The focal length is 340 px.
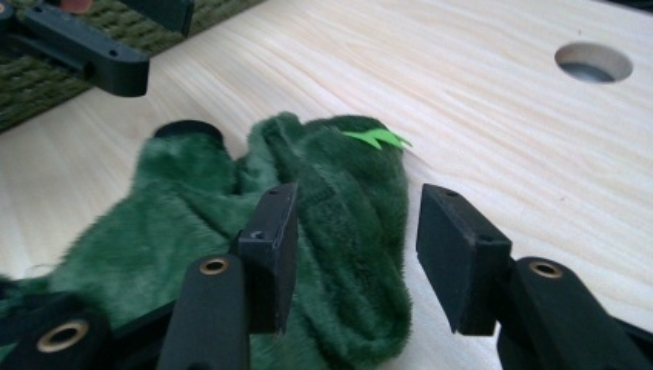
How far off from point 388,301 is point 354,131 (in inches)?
3.29

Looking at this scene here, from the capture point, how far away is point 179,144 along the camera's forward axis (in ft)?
0.552

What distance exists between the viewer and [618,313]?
152 mm

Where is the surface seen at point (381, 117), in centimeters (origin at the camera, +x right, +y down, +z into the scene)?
(3.9, -4.7, 23.6)

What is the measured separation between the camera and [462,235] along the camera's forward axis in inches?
2.94

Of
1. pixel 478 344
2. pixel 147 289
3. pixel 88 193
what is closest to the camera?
pixel 147 289

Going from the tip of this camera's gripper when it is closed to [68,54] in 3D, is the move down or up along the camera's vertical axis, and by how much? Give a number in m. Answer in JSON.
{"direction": "up", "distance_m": 0.057}

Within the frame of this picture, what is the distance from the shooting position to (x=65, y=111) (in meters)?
0.279

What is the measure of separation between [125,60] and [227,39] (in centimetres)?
20.7

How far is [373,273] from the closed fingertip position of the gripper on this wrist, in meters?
0.045

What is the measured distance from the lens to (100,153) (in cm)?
24.6

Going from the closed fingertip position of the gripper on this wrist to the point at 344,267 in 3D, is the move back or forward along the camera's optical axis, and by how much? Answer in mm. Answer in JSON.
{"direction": "forward", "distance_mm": 31}

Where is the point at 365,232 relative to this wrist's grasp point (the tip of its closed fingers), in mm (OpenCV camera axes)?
(9, 14, 34)

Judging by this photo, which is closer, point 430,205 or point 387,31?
point 430,205

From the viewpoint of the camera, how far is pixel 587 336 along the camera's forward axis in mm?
50

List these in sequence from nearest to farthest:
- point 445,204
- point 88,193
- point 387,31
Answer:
point 445,204 → point 88,193 → point 387,31

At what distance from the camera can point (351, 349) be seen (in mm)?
132

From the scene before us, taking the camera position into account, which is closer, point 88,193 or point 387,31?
point 88,193

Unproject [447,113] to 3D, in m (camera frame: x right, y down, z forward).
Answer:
(0.085, -0.050, 0.233)

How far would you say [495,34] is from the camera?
0.278 meters

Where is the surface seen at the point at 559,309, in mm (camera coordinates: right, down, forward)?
(39, 21, 56)

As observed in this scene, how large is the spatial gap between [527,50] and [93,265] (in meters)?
0.316

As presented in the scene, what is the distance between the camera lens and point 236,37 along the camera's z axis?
1.032 feet

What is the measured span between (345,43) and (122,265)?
0.796 feet

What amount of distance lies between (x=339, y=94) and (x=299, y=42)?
0.082 metres

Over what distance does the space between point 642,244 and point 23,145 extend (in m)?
0.412

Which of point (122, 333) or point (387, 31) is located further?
point (387, 31)
